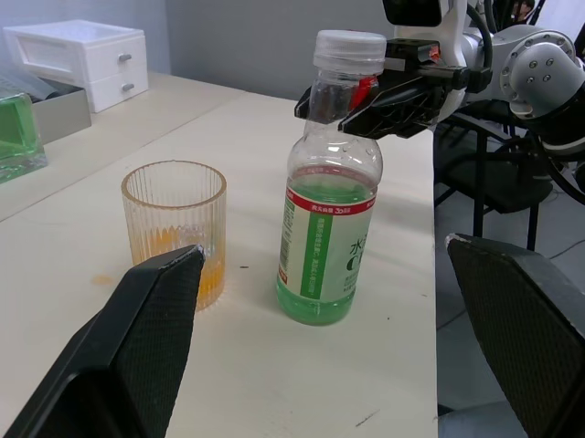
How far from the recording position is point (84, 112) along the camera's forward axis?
1.669 ft

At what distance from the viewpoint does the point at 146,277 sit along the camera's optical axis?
0.07 meters

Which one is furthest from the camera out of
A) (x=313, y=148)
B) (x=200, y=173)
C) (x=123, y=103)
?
(x=123, y=103)

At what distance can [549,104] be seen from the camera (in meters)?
0.28

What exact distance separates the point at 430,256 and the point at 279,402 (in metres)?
0.21

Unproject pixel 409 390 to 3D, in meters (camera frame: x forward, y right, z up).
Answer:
(0.232, 0.078, -0.112)

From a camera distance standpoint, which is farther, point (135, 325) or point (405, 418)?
point (405, 418)

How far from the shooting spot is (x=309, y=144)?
0.696 feet

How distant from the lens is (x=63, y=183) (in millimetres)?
396

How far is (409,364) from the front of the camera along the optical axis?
0.815 ft

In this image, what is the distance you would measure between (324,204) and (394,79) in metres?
0.09

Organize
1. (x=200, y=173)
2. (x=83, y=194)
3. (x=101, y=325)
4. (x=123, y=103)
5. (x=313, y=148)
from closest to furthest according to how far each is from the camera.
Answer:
1. (x=101, y=325)
2. (x=313, y=148)
3. (x=200, y=173)
4. (x=83, y=194)
5. (x=123, y=103)

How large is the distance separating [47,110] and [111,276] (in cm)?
30.4

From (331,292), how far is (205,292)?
9.1 cm

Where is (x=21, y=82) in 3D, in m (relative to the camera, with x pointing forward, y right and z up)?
(0.486, -0.365, 0.185)

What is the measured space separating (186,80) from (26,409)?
80.4 cm

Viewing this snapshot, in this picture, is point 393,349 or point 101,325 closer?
point 101,325

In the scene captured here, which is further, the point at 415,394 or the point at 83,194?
the point at 83,194

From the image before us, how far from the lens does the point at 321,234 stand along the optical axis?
22.3cm

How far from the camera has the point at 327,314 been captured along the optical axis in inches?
10.30

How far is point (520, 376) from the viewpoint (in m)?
0.07

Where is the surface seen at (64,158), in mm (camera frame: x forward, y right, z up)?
(442, -278, 74)

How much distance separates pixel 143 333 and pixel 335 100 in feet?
0.55
